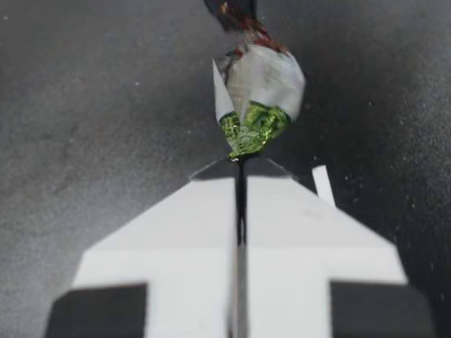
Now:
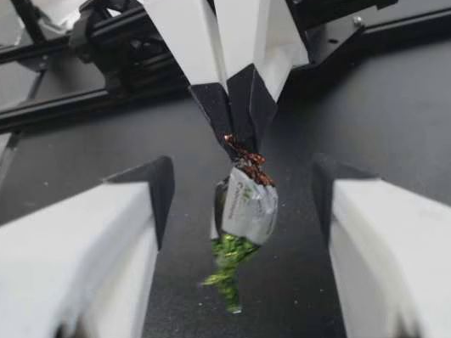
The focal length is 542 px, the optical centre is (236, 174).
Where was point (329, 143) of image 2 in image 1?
out of view
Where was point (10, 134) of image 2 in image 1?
out of view
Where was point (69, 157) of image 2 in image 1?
out of view
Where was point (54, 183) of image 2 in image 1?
[14, 15]
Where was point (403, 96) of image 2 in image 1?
out of view
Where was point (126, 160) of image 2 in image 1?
out of view
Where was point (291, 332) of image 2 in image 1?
[282, 151]
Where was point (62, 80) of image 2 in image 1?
out of view
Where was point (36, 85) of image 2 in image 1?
out of view
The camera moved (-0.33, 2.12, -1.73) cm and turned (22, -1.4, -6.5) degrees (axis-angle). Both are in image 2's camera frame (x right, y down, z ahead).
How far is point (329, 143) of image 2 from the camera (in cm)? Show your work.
Same point in image 1: out of view, so can't triangulate
Depth by eye ≈ 49.3 cm
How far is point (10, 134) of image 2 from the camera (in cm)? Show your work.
Same point in image 1: out of view, so can't triangulate
Depth by eye ≈ 64.1 cm
